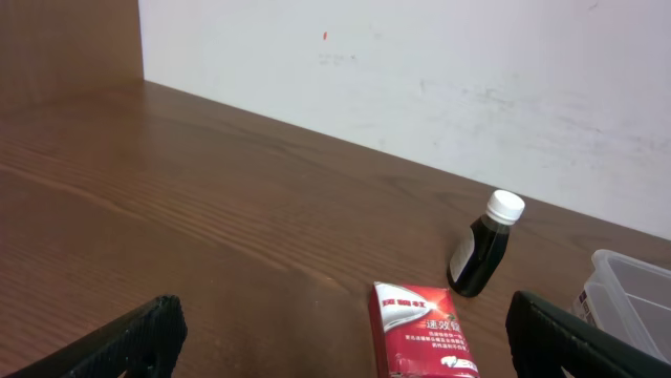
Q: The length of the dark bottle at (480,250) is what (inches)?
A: It's 4.6 inches long.
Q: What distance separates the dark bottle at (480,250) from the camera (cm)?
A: 33.0 centimeters, roughly.
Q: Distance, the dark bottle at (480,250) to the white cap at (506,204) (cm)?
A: I'd say 5.2 centimeters.
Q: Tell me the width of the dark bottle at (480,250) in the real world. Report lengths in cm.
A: Probably around 3.8 centimeters.
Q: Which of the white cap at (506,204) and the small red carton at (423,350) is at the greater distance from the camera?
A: The white cap is deeper.
